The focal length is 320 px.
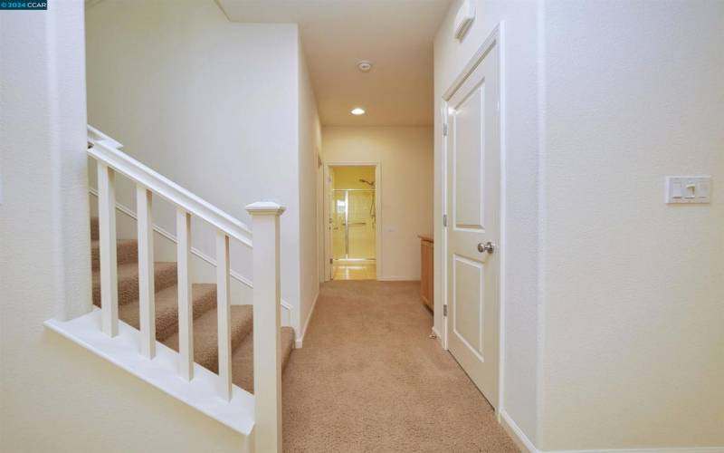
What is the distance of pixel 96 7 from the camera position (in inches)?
95.3

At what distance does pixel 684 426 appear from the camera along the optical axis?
1291mm

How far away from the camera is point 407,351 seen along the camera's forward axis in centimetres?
238

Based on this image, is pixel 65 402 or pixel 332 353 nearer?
pixel 65 402

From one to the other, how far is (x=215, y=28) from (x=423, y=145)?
3.60 metres

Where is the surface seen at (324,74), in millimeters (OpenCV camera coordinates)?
(-401, -1618, 3412)

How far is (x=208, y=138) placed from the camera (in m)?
2.47

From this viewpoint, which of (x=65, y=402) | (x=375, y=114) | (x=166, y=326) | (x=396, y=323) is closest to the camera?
(x=65, y=402)

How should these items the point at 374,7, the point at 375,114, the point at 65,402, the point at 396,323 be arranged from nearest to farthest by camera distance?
the point at 65,402 < the point at 374,7 < the point at 396,323 < the point at 375,114

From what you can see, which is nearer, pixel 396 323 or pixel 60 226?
pixel 60 226

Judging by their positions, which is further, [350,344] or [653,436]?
[350,344]

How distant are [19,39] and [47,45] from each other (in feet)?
0.30

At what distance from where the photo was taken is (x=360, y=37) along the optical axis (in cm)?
270

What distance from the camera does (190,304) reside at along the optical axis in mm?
1192

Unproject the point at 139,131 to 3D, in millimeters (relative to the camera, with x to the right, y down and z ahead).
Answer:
(-1707, -727, 2457)

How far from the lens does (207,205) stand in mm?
1172

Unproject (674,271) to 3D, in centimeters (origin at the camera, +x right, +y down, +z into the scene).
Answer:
(124, 18, 127)

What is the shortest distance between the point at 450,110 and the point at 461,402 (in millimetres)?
1879

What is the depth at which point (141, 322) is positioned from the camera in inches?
46.4

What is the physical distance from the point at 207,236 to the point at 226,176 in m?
0.49

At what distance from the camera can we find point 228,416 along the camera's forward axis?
3.74 ft

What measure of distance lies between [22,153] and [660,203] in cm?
239

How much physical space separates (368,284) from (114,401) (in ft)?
12.8
